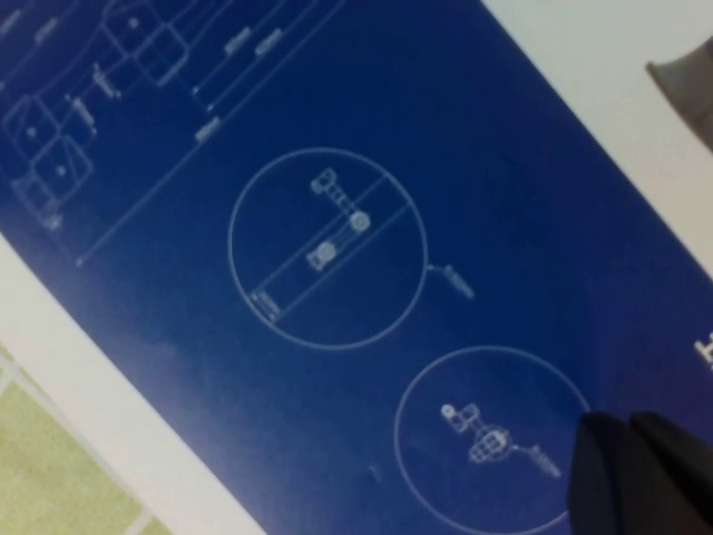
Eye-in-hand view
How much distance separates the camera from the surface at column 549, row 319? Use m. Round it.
0.13
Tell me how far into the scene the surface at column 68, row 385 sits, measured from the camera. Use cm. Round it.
15
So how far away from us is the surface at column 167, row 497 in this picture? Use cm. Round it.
15
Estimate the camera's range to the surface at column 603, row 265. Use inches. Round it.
5
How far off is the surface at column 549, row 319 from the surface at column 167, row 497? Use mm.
92
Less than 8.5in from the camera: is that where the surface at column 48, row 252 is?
yes
